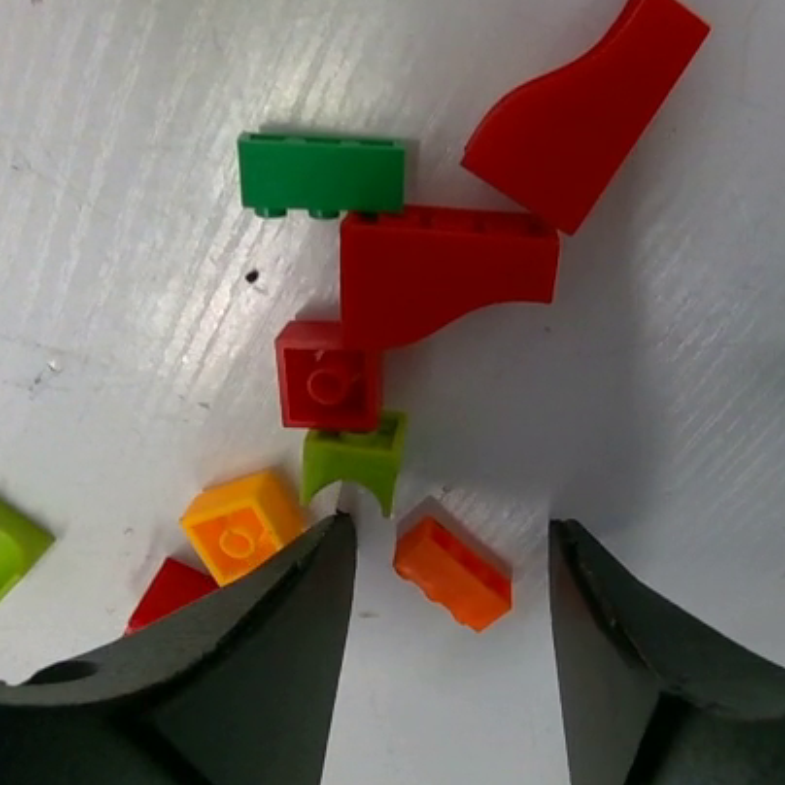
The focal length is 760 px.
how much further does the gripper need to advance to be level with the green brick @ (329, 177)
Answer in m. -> Around 0.019 m.
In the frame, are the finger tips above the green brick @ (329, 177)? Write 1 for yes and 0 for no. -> 0.
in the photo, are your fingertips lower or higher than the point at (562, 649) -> Higher.
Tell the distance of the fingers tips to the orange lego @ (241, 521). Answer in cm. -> Around 3.9 cm.
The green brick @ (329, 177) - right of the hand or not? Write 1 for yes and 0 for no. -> 0
